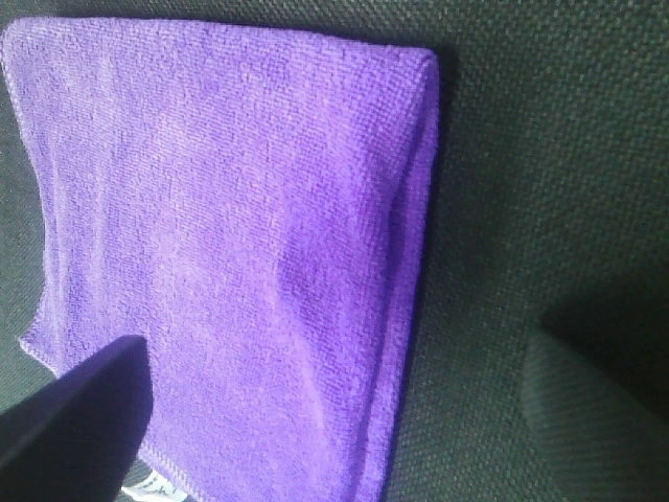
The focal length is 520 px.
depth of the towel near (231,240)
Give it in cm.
Maybe 15.4 cm.

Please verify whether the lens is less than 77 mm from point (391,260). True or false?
False

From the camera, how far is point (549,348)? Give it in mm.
Depth: 105 mm.

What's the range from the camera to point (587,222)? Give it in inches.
I'd estimate 4.3 in.

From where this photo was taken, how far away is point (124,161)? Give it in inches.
7.1 in from the camera.

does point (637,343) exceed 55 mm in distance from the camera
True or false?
True

